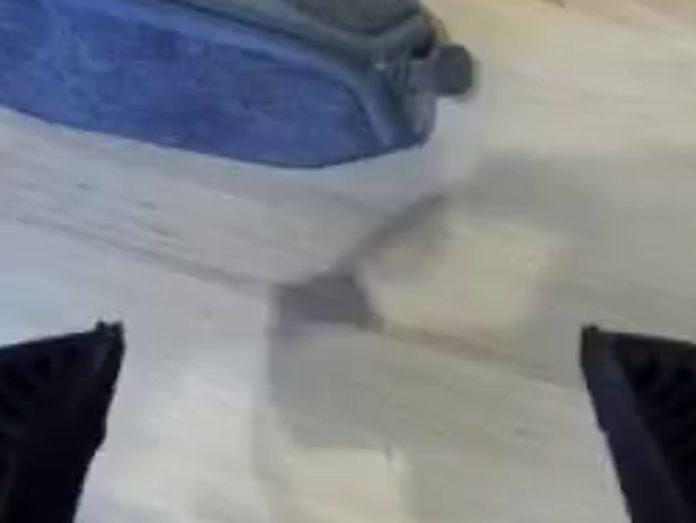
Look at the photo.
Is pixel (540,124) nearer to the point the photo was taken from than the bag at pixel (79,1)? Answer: no
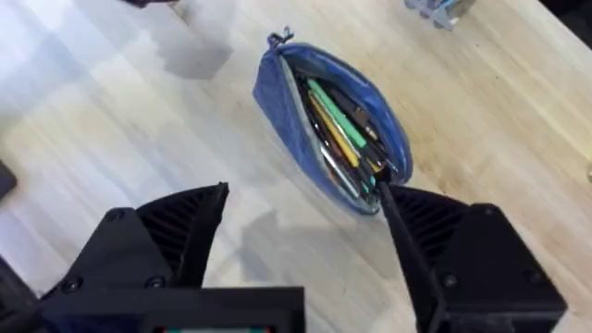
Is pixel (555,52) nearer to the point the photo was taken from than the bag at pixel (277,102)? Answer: no
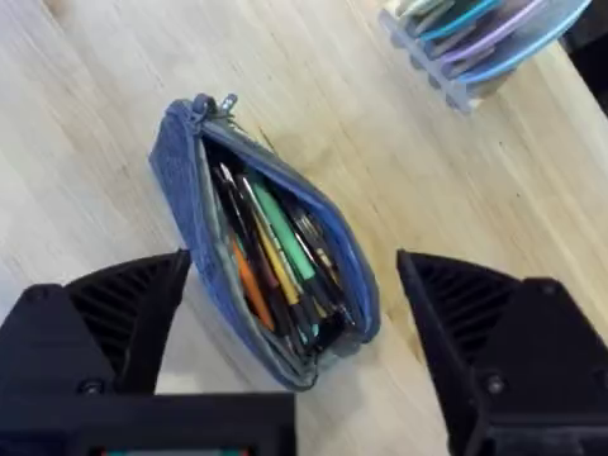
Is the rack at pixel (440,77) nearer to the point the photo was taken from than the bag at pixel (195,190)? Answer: no
